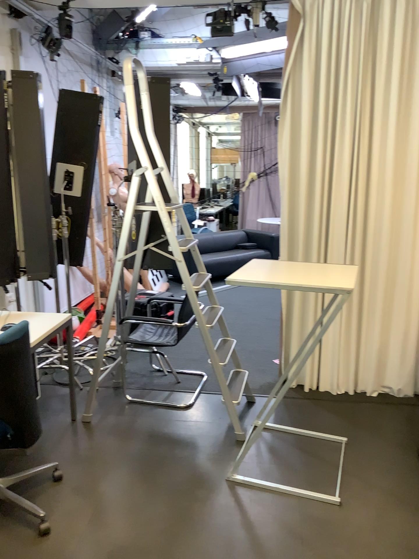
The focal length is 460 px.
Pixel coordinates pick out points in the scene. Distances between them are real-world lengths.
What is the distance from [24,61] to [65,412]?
277cm

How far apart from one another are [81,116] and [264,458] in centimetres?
273

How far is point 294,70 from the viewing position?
3.02 meters

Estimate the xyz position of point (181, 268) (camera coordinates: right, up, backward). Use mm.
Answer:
(-167, 29, -2820)

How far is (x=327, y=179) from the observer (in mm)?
3148

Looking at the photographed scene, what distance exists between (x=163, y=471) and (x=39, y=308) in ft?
4.64

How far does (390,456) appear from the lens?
2.66 metres

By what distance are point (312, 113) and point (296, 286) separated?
1441 millimetres

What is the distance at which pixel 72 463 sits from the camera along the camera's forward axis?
260cm

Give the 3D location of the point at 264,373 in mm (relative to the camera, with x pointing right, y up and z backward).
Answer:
(464, -837, -3887)

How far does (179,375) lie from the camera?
3.73 m

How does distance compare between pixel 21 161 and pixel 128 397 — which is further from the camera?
pixel 128 397

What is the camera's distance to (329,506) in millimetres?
2268

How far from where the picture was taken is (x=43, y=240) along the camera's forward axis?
3.05 meters

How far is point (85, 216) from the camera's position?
3.61 metres

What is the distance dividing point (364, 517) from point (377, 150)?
2.18m

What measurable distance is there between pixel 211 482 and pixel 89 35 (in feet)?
11.9

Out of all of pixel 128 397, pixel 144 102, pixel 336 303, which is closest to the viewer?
pixel 336 303

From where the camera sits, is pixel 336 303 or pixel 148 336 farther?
pixel 148 336

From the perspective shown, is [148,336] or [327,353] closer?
[327,353]

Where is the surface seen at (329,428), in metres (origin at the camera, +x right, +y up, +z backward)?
(0.77, -0.98, -2.94)

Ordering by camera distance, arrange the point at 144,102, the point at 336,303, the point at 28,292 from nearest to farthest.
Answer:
1. the point at 336,303
2. the point at 144,102
3. the point at 28,292

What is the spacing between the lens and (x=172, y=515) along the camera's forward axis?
2205 mm
